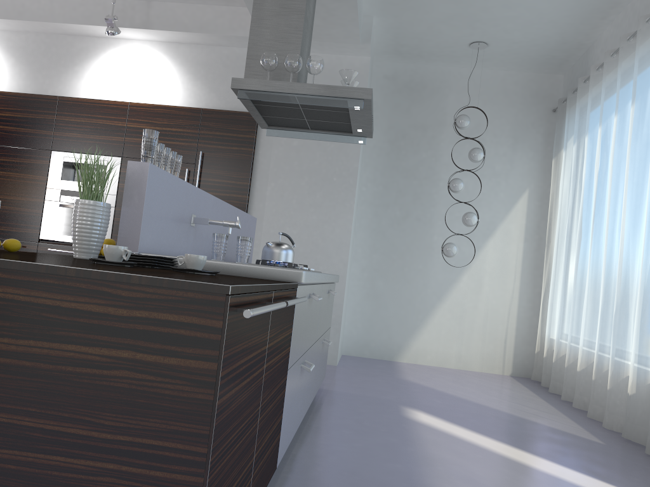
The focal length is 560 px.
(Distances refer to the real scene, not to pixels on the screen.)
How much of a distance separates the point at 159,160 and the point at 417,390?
3.18 m

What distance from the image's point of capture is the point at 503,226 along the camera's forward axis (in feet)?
21.2

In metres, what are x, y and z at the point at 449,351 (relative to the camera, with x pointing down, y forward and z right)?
(1.24, 6.43, 1.42)

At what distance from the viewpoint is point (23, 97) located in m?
6.11

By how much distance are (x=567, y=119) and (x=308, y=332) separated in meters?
4.28

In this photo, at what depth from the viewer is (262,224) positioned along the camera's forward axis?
230 inches

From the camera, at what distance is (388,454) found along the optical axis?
2951mm

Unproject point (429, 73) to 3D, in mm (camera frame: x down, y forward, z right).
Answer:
(-2016, 6659, 1235)

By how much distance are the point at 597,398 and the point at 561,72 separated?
3.82m

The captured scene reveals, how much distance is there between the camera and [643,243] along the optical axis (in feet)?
13.1

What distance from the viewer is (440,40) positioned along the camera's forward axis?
234 inches

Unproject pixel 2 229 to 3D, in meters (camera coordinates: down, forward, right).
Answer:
(-0.15, 6.03, -3.46)

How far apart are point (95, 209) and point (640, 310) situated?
348 centimetres

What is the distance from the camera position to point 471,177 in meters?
6.53

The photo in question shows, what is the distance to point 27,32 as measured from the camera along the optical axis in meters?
6.22

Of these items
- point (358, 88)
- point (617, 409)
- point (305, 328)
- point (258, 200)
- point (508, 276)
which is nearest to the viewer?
point (305, 328)

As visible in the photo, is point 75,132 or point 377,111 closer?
point 75,132

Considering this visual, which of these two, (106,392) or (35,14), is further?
(35,14)

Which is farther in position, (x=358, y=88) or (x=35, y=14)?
(x=35, y=14)

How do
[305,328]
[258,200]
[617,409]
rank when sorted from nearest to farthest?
[305,328], [617,409], [258,200]

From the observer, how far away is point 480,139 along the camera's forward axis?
6553 millimetres

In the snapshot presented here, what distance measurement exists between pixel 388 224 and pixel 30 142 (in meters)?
4.05

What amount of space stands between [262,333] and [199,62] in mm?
4992
